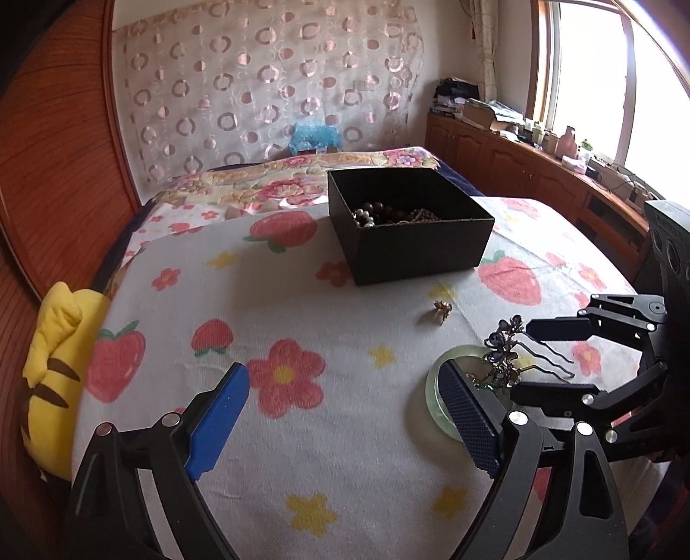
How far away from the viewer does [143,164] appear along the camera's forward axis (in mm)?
1426

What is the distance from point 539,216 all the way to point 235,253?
0.454 meters

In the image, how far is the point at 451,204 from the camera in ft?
0.848

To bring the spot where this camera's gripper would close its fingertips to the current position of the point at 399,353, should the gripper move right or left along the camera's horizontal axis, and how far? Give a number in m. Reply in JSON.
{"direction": "right", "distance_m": 0.037}

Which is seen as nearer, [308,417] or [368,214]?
[308,417]

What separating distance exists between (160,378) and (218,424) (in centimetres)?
12.0

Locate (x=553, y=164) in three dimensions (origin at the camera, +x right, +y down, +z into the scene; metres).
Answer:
(1.087, -0.673, 0.937)

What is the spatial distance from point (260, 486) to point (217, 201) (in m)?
1.080

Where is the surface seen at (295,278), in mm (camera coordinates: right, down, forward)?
(-42, -13, 228)

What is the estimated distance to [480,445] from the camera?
67mm

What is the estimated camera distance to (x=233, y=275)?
0.756ft

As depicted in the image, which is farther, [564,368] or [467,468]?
[564,368]

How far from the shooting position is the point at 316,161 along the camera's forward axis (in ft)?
3.952

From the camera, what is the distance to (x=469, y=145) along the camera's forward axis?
1.520 meters

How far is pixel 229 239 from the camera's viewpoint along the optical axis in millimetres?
273

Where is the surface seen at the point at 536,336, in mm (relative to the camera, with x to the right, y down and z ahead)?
(146, 33, 161)

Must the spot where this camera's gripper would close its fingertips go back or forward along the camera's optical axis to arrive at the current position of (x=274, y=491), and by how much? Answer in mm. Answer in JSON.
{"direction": "back", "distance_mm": 21}

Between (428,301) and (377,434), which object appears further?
(428,301)

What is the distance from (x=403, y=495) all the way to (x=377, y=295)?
0.149m

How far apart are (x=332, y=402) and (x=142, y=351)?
16.0 centimetres

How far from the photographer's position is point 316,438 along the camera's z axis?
0.438 ft

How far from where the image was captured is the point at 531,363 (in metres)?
0.162

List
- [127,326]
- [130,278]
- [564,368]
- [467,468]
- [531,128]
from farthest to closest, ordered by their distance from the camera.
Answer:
1. [531,128]
2. [130,278]
3. [127,326]
4. [564,368]
5. [467,468]

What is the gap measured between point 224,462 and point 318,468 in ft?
0.180

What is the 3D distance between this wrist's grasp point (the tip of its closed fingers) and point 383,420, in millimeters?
47

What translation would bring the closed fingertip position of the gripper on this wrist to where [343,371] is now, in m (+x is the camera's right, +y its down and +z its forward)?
(0.000, 0.015, 0.035)

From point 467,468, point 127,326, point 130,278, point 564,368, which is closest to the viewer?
point 467,468
